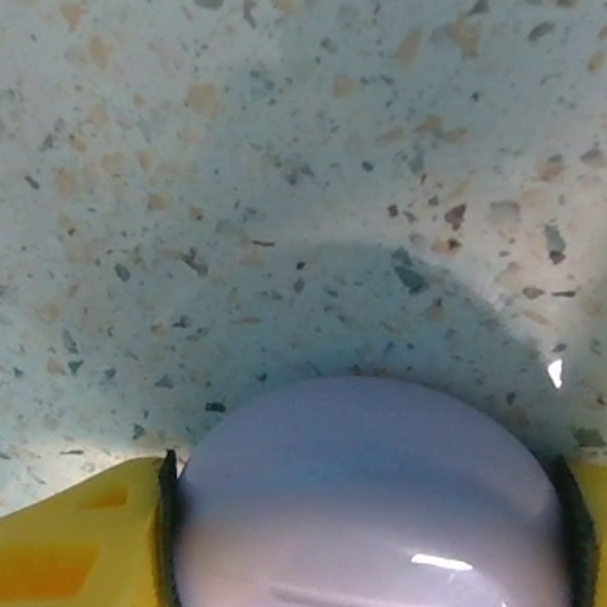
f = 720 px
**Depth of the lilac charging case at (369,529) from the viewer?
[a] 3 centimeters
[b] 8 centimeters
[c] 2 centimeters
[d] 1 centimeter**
b

